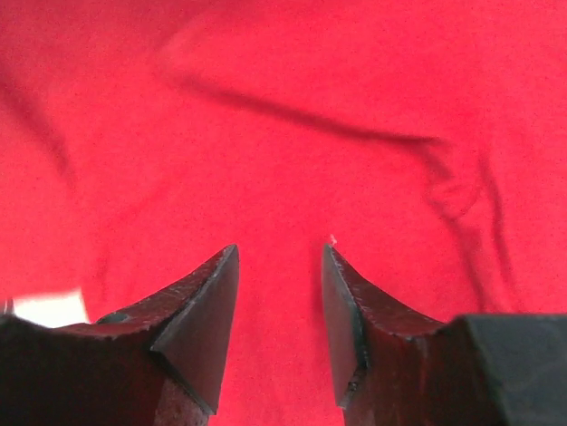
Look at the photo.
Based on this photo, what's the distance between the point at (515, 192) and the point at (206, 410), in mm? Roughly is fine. ~207 millimeters
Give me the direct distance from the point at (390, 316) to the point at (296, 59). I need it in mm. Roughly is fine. ~181 millimeters
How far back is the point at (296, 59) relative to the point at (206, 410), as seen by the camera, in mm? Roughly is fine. ~117 millimeters
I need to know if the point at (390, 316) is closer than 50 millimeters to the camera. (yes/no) no
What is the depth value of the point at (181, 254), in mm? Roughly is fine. ~251 millimeters
